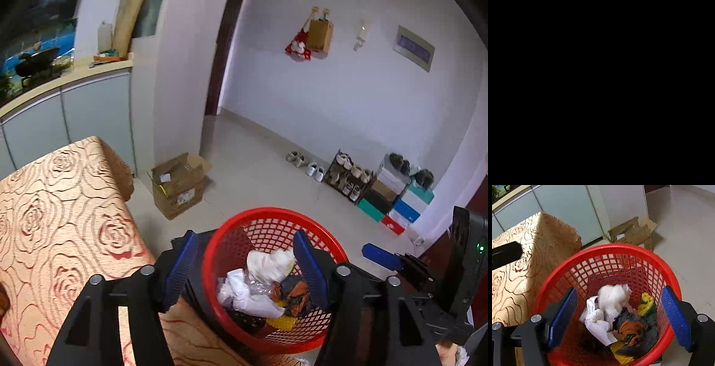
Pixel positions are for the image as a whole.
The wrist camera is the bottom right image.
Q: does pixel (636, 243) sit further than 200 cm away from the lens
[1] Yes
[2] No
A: 2
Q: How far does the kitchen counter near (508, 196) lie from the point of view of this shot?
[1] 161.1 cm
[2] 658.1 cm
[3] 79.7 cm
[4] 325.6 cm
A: 3
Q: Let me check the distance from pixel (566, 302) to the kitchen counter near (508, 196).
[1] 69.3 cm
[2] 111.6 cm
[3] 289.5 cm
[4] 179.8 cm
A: 2
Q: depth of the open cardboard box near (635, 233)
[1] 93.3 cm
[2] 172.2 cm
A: 1
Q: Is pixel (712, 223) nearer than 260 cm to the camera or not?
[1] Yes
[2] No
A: 1
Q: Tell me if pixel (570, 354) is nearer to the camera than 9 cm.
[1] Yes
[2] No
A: 2
